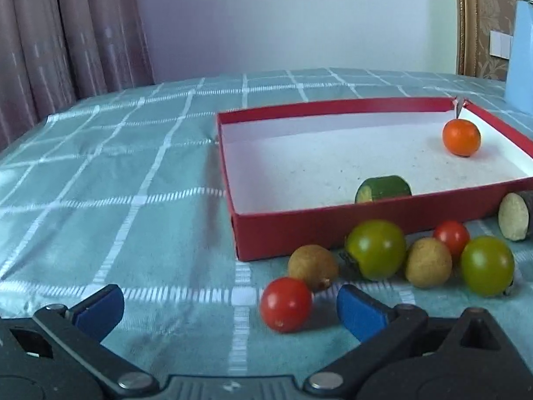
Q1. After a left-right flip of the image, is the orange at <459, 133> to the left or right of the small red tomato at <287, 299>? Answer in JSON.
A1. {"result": "left"}

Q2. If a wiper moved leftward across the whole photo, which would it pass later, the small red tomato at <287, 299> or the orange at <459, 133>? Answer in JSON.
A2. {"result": "the small red tomato"}

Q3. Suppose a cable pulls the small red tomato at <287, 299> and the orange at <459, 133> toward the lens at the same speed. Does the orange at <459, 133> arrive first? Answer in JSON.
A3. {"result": "no"}

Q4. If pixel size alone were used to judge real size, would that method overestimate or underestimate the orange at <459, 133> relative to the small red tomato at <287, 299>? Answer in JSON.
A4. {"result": "underestimate"}

